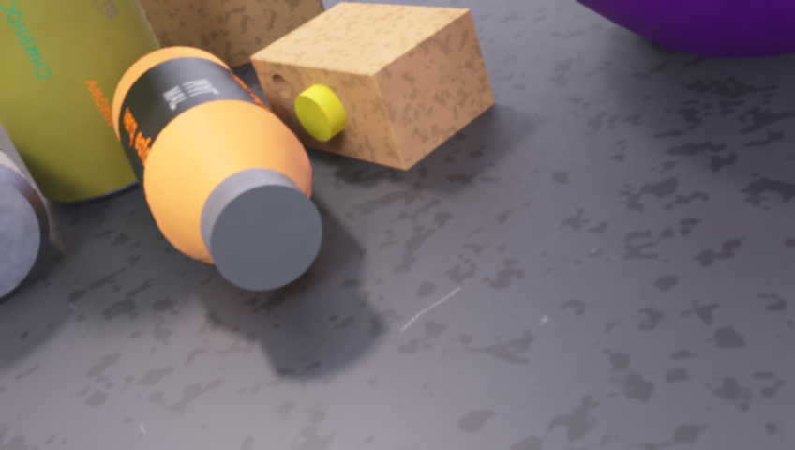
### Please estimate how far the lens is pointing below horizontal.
30 deg

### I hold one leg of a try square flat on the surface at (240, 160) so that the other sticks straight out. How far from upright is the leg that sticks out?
28 deg

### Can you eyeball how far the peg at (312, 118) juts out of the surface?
7 millimetres

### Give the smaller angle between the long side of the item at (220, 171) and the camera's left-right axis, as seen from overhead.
66 deg

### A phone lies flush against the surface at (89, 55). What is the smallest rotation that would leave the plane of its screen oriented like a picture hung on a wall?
0 deg

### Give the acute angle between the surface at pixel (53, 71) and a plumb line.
0 deg

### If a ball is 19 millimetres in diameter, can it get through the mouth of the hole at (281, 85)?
no

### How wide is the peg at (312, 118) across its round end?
18 millimetres

